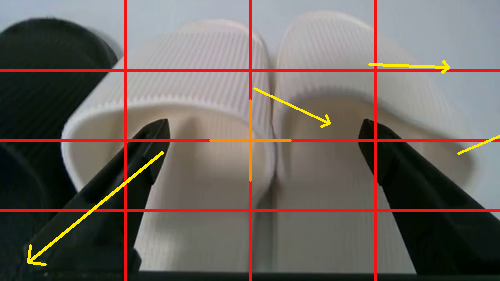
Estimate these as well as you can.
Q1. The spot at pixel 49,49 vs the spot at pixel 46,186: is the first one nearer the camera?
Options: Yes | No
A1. No

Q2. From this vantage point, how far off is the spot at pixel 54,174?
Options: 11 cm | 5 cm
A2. 11 cm

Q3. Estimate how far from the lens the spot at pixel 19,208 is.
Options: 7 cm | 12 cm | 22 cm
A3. 12 cm

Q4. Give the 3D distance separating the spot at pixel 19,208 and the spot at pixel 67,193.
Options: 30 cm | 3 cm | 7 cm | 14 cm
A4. 3 cm

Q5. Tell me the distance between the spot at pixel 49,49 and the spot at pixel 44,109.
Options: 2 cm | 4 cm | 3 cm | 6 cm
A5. 6 cm

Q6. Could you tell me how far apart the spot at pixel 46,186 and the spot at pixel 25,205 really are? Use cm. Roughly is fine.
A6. 3 cm

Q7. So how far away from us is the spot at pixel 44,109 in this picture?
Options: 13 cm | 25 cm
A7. 13 cm

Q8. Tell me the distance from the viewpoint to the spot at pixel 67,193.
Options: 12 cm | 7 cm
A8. 12 cm

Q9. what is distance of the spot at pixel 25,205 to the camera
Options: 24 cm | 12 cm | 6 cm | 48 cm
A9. 12 cm

